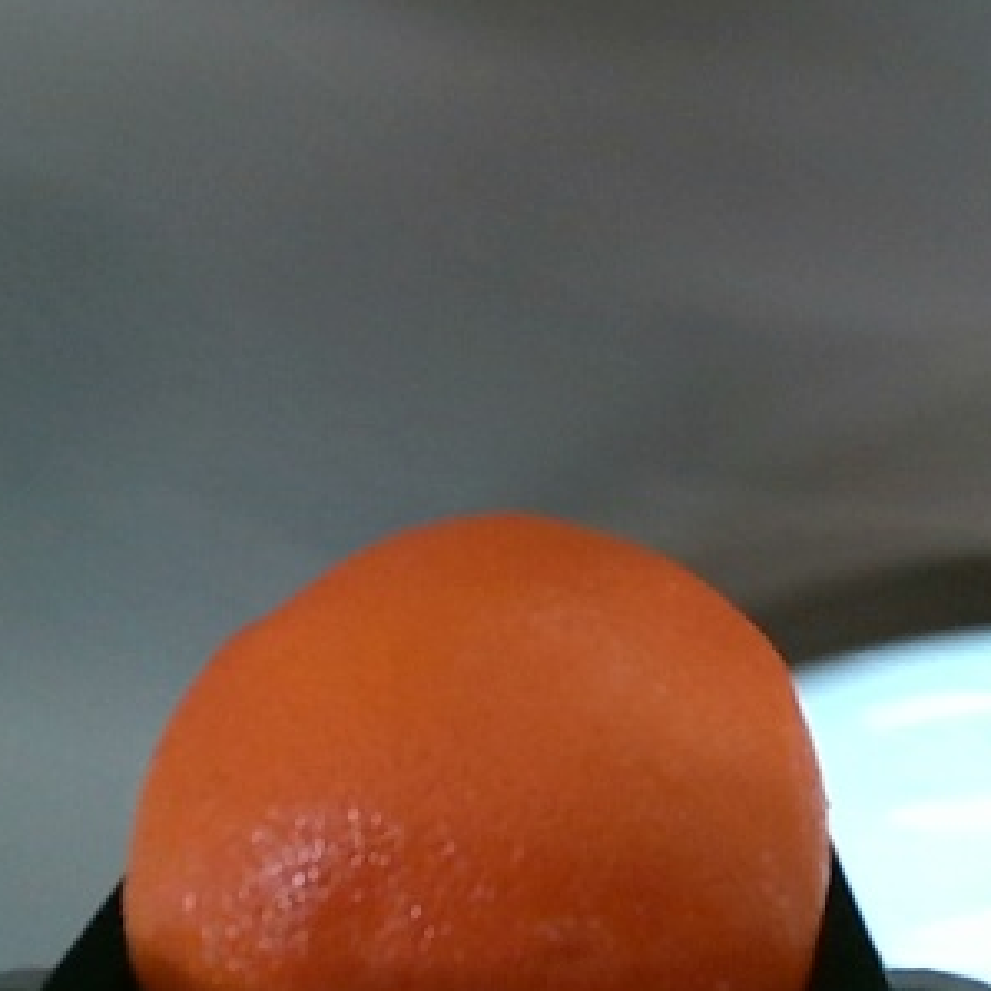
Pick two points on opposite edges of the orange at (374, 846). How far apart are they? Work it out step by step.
Real span ≈ 7.1 cm
Edges: (130, 846), (826, 846)
Apparent span = 826 - 130 = 696 px
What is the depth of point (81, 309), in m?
0.24
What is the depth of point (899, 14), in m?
0.22
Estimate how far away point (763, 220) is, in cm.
23.7
